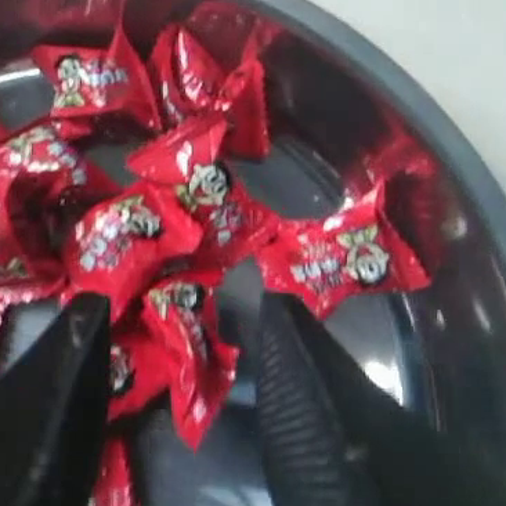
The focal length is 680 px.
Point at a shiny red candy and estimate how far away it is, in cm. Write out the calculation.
Pixel: (349, 253)
Opposite edges: (268, 288), (400, 236)
Apparent size = sqrt((400 - 268)**2 + (288 - 236)**2) = 142 px
True size ~ 3.8 cm
Distance from the camera = focal length * true size / apparent size = 680 * 3.8 / 142 = 18.2 cm
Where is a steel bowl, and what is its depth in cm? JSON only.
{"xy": [467, 350], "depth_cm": 17.4}
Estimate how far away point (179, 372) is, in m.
0.164
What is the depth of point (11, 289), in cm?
17.9
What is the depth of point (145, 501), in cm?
17.6
